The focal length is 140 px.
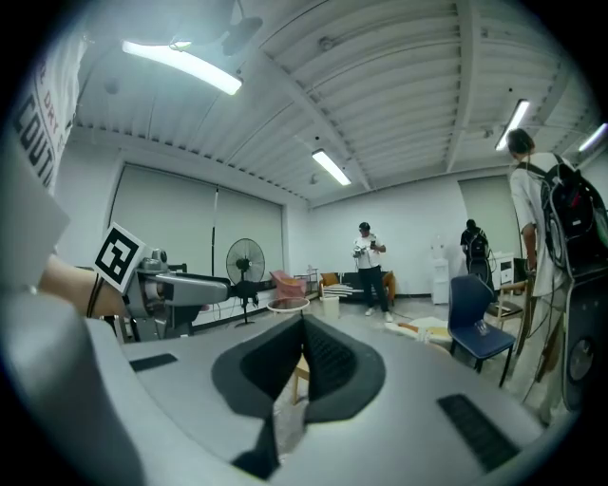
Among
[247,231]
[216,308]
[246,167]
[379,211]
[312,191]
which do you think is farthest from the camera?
[312,191]

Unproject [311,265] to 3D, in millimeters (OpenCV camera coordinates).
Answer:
(138, 705, 4406)

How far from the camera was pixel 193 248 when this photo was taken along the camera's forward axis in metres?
2.13

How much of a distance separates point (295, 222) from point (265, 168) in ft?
5.67

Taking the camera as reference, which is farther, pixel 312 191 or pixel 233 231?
pixel 312 191

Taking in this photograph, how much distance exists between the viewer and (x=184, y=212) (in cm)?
204.1

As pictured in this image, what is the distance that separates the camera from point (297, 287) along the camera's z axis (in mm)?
2839

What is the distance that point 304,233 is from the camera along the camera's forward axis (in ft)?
14.12

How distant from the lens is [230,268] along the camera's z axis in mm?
1854

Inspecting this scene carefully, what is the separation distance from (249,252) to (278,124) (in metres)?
2.03

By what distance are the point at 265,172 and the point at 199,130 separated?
1.56 meters

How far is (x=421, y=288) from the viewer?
2.74m

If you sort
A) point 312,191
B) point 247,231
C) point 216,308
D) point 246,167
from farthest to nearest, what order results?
point 312,191 > point 247,231 > point 246,167 > point 216,308

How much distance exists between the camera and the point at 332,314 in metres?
2.28

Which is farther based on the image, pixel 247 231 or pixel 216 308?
pixel 247 231

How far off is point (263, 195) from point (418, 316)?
3974 mm

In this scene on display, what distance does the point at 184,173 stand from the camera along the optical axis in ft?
6.13

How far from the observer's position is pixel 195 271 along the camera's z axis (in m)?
2.11

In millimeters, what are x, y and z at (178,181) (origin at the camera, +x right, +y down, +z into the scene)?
(-2298, -1092, 1929)

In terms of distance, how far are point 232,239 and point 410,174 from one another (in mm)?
4386

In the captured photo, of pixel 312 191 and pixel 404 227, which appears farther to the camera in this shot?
pixel 312 191

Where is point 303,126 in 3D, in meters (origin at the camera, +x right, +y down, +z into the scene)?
(-0.047, -1.718, 1.774)

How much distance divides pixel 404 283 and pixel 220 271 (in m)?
4.05
